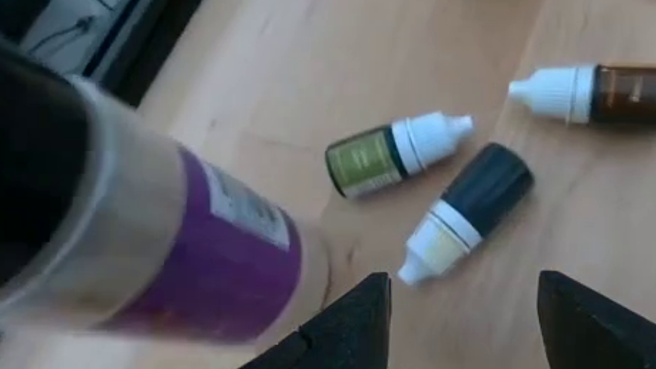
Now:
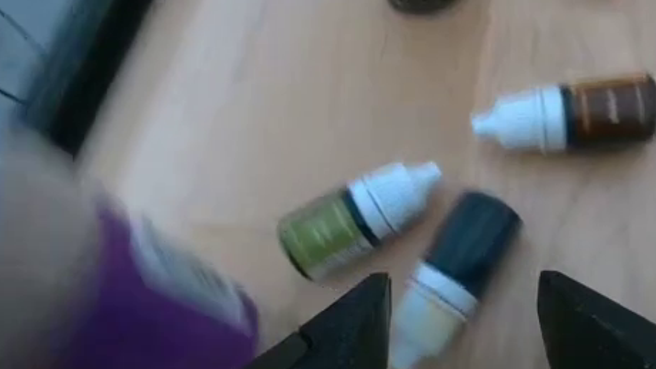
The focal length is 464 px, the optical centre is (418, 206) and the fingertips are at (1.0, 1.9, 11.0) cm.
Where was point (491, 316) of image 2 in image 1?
[492, 255]
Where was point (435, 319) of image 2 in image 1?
[444, 247]
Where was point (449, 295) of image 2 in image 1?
[459, 229]
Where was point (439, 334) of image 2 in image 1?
[445, 260]
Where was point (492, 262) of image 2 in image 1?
[500, 209]
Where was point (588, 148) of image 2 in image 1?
[608, 126]
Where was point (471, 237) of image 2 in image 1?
[486, 184]
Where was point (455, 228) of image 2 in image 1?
[474, 175]
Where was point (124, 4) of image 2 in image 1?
out of view
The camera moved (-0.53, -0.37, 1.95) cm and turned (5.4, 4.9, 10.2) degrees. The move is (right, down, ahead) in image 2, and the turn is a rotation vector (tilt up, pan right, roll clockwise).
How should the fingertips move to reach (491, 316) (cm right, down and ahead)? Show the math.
Match in image 1: (492, 255)
Lens distortion: small
Corrected for the turn = (492, 255) rotated by (-5.4, -4.9, -10.2) degrees = (464, 288)
Disparity in y = 288 − 316 = -28 px
Pixels from centre = 288 − 206 = 82 px
Depth = (focal length × move down − pixels from centre × move ahead) / disparity = (464 × (-0.37) − 82 × 1.95) / (-28) = (-171.68 − 159.9) / (-28) = -331.58 / (-28) = 11.8 cm
Right of the camera = (x − centre x) × depth / focal length = (491 − 418) × 11.8 / 464 = 1.9 cm
Down from the camera = (y − centre y) × depth / focal length = (316 − 206) × 11.8 / 464 = 2.8 cm
Offset = (right, down, depth) − fingertips = (1.9, 2.8, 11.8) − (1.0, 1.9, 11.0) = (0.9, 0.9, 0.8) cm
Between the fingers? maybe
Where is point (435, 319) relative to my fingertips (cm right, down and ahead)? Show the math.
Match in image 1: (444, 247)
Lens distortion: small
Corrected for the turn = (444, 247) rotated by (-5.4, -4.9, -10.2) degrees = (415, 289)
Disparity in y = 289 − 319 = -30 px
Pixels from centre = 289 − 206 = 83 px
Depth = (focal length × move down − pixels from centre × move ahead) / disparity = (464 × (-0.37) − 83 × 1.95) / (-30) = (-171.68 − 161.85) / (-30) = -333.53 / (-30) = 11.1 cm
Right of the camera = (x − centre x) × depth / focal length = (435 − 418) × 11.1 / 464 = 0.4 cm
Down from the camera = (y − centre y) × depth / focal length = (319 − 206) × 11.1 / 464 = 2.7 cm
Offset = (right, down, depth) − fingertips = (0.4, 2.7, 11.1) − (1.0, 1.9, 11.0) = (-0.6, 0.8, 0.1) cm
Between the fingers? yes
